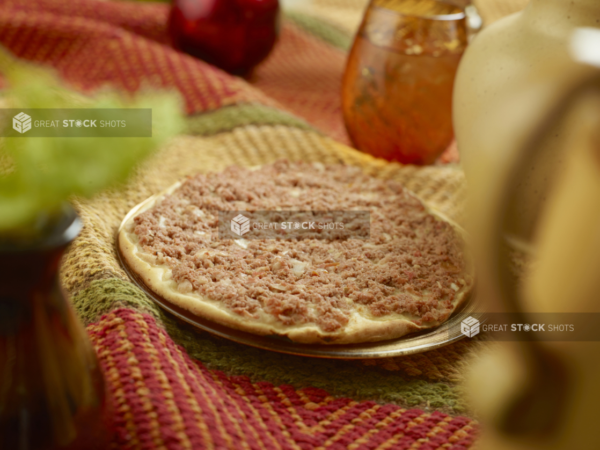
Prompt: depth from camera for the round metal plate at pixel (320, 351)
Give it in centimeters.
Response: 48.3 centimeters

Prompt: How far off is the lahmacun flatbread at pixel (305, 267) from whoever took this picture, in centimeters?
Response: 54.6 centimeters

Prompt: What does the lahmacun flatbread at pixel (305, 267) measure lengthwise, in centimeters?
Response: 24.2 centimeters

